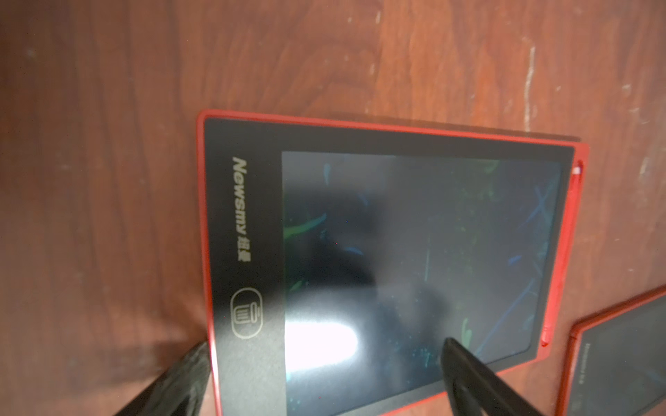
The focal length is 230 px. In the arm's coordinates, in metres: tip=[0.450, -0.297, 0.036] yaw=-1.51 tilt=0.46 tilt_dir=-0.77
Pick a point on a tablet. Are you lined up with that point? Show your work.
Tablet: at (385, 239)
Spot straight below the gripper: (323, 335)
Offset right in the image ~ 0.028 m
Offset up in the image ~ 0.037 m
Image right, in the arm's axes = (cos(yaw), sin(yaw)) = (cos(-1.51), sin(-1.51)) = (0.061, -0.998)
Image up, in the arm's axes = (-sin(yaw), cos(yaw)) = (0.998, 0.061)
Move = offset right * image right + offset up * image up = 0.028 * (0.061, -0.998) + 0.037 * (0.998, 0.061) = (0.039, -0.026) m
Target = tip + move = (0.450, -0.297) + (0.039, -0.026) = (0.489, -0.323) m
Length of the move = sqrt(0.039**2 + (-0.026)**2) = 0.047 m
Lined up (within 0.02 m)? 0.047 >= 0.02, so no
